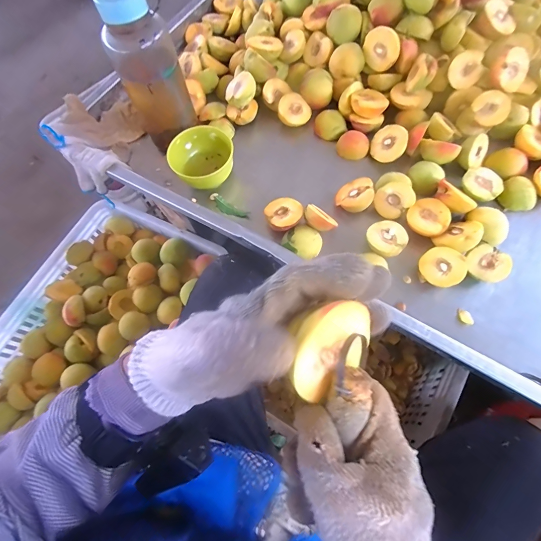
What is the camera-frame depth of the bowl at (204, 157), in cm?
58.4
